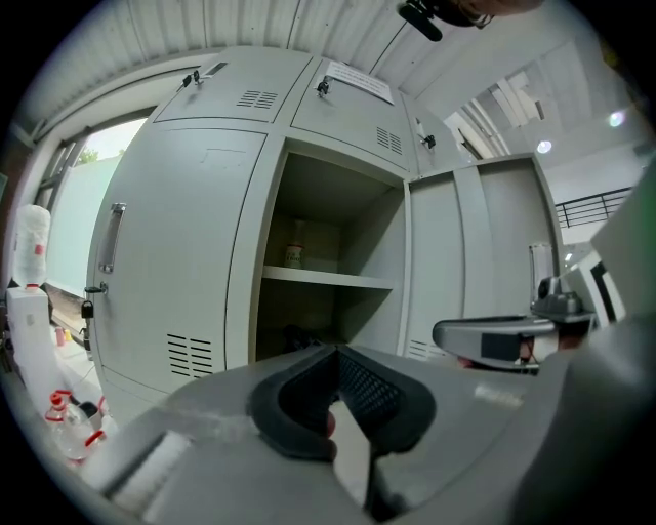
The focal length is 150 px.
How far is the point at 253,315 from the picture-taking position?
183mm

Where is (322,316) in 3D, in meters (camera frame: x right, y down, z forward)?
(-0.031, 0.206, 0.587)

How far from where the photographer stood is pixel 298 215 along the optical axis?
1.833ft

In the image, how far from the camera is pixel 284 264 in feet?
1.734

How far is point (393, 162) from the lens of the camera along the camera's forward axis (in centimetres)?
27.7

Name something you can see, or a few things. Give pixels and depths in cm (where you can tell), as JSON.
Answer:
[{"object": "umbrella", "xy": [296, 335]}, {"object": "small can", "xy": [293, 254], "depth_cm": 51.7}]

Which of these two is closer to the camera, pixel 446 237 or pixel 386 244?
pixel 446 237

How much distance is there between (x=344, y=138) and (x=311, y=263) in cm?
42.5

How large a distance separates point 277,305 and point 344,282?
1.158 ft

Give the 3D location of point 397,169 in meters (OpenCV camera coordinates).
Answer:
(0.139, -0.196, 0.278)

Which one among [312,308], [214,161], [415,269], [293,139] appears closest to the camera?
[214,161]

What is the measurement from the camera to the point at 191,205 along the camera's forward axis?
155 millimetres

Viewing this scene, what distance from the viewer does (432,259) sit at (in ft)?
0.789

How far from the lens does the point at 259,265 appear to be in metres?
0.195

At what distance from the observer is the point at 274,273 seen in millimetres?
234

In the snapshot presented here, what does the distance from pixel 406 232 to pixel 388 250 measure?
8.8 centimetres

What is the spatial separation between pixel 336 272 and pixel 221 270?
48.0cm

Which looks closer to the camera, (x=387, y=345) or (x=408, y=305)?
(x=408, y=305)
